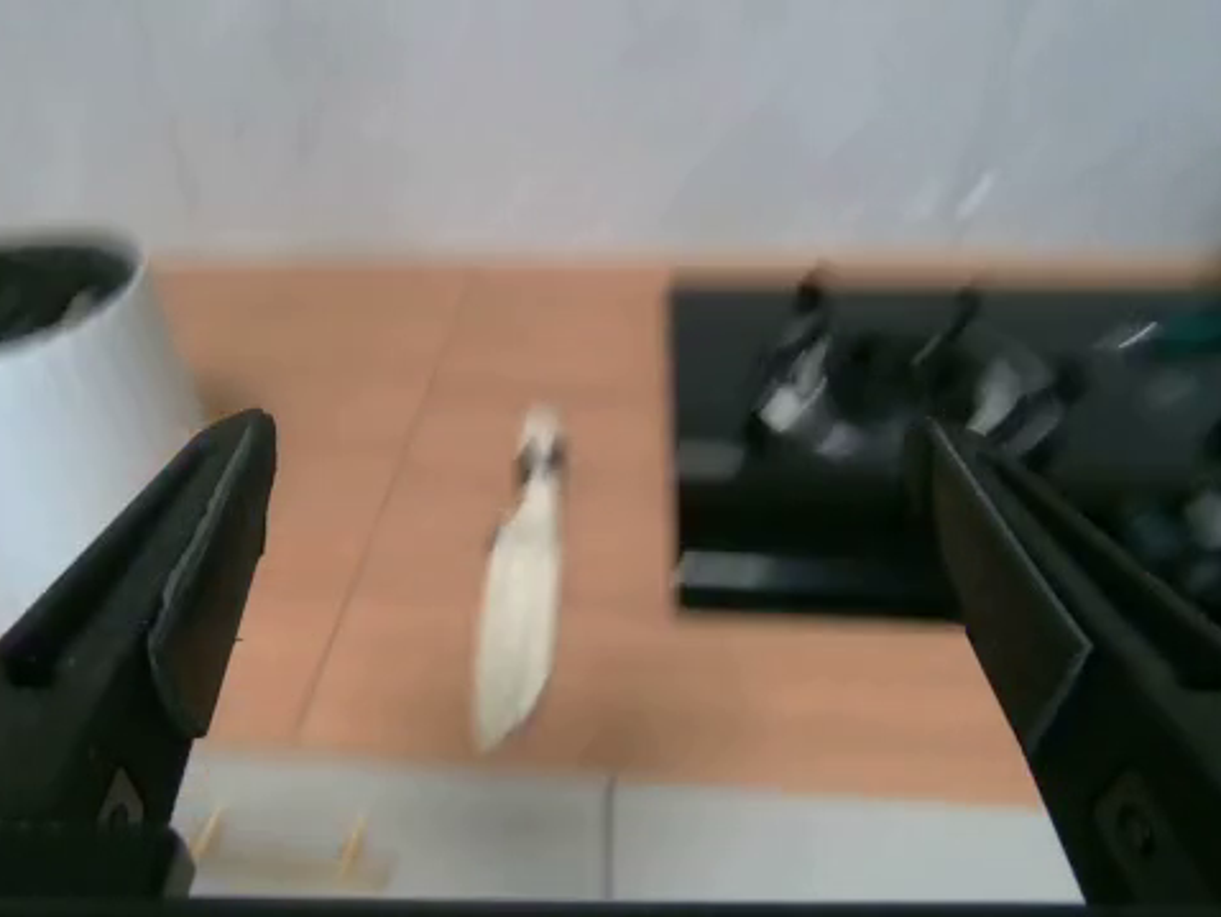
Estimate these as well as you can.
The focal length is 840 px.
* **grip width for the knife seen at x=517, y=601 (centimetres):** 4
